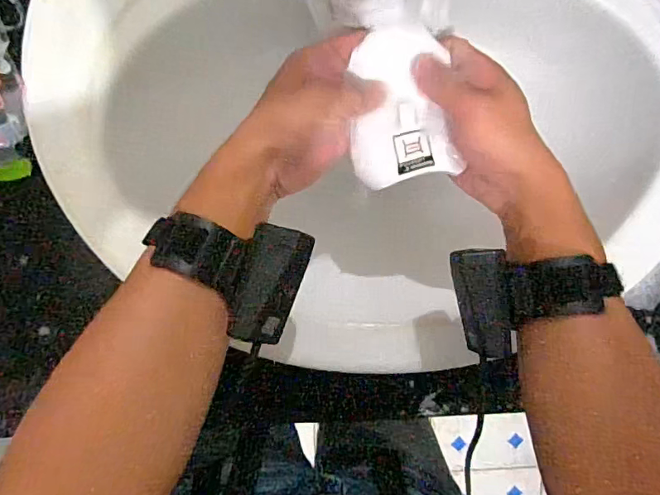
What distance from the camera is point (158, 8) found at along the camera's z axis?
14.10 inches

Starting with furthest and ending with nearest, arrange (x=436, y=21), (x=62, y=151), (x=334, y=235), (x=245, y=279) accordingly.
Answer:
(x=334, y=235) → (x=62, y=151) → (x=436, y=21) → (x=245, y=279)

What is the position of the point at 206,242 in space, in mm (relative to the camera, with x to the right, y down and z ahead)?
(-73, -4, 295)

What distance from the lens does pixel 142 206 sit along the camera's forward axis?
1.286 ft

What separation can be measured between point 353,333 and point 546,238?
6.89 inches

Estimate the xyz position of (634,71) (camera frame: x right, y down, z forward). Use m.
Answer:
(0.252, -0.146, 0.383)

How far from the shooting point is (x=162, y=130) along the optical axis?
386 millimetres

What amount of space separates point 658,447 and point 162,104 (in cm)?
40.0

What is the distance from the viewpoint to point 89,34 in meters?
0.352

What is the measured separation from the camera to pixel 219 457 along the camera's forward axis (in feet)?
1.517

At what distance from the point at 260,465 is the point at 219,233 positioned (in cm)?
28.0

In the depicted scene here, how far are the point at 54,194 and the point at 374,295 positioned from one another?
267 millimetres

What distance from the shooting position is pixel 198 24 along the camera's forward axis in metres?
0.367

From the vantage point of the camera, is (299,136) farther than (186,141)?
No

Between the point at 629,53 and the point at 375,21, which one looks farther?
the point at 629,53

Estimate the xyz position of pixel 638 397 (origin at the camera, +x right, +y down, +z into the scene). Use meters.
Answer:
(0.177, 0.085, 0.278)

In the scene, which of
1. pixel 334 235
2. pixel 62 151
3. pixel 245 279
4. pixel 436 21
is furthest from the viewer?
pixel 334 235

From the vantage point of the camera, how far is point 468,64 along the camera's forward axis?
1.044 feet

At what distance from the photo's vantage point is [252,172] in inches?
12.17

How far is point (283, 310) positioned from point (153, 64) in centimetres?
22.1

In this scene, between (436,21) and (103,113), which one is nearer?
(436,21)

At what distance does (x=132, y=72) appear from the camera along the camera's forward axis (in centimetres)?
36.8

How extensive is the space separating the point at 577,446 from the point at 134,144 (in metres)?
0.371
